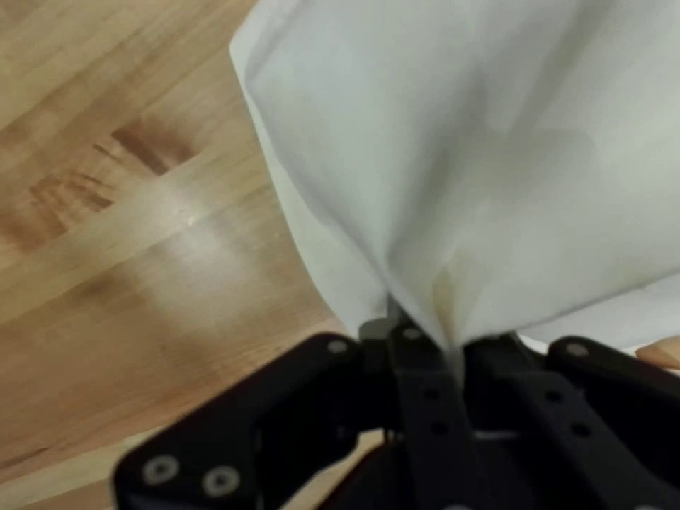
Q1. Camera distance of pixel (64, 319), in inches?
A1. 11.2

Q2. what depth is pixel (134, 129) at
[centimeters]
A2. 22.3

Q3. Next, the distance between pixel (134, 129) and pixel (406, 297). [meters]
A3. 0.147

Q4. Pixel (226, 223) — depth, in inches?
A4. 9.5

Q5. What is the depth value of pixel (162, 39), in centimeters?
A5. 20.2

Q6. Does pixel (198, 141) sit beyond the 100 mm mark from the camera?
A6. Yes

